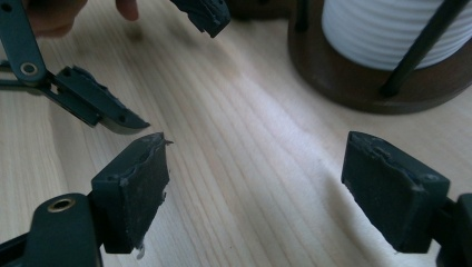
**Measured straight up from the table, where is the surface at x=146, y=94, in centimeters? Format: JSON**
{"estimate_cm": 0.0}

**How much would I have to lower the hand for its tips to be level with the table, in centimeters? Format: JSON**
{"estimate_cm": 2.2}

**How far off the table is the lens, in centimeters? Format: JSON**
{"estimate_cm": 12.6}

